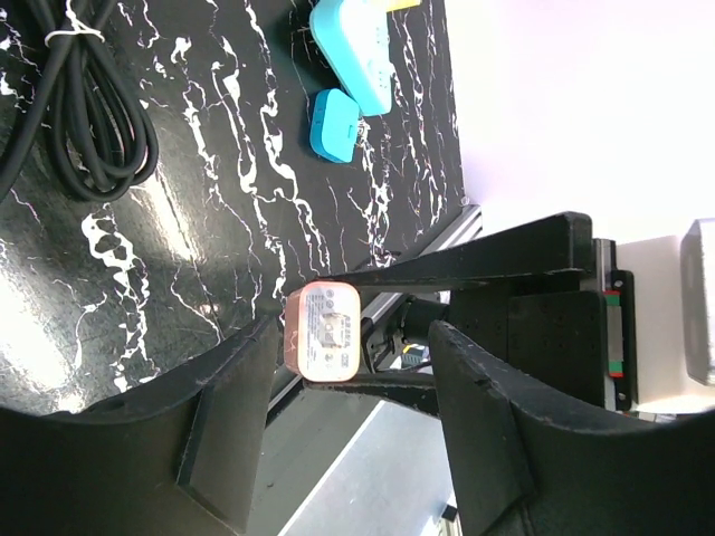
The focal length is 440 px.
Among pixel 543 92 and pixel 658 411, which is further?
pixel 543 92

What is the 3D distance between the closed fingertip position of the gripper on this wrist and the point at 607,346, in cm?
8.8

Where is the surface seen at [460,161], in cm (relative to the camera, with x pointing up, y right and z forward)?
(18.5, 16.9, 72.4)

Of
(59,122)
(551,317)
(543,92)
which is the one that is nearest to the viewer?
(551,317)

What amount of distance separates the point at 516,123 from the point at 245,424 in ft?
2.329

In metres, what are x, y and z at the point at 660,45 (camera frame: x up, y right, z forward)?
(0.292, 0.388, 0.554)

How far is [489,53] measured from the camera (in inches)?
26.03

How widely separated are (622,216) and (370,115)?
0.466 meters

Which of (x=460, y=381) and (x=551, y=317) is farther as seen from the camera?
(x=551, y=317)

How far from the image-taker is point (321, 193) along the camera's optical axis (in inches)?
17.76

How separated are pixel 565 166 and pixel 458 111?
19.4cm

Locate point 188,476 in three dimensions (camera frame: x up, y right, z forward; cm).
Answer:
(-3.4, -2.9, 7.3)

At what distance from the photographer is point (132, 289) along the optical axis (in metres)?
0.302

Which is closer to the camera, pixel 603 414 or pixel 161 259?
pixel 603 414

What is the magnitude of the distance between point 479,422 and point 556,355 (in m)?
0.090

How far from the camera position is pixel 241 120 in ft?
1.186

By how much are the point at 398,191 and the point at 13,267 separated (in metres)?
0.426

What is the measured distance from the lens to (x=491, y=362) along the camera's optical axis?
0.102 metres

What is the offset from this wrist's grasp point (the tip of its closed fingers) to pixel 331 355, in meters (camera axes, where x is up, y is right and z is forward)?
(-0.016, -0.010, 0.037)

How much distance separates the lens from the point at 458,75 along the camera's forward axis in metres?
0.691

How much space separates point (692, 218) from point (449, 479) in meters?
0.611

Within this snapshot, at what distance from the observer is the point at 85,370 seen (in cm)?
28.2

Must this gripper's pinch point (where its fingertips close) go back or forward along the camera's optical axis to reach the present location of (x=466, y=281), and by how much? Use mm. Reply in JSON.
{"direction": "forward", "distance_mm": 37}

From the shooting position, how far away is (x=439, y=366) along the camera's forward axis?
132mm

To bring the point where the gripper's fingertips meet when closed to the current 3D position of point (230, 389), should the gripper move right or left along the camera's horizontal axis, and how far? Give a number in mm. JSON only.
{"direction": "left", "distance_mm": 26}

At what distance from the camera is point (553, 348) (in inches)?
6.55

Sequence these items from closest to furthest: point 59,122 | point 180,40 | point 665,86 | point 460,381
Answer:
point 460,381, point 59,122, point 180,40, point 665,86
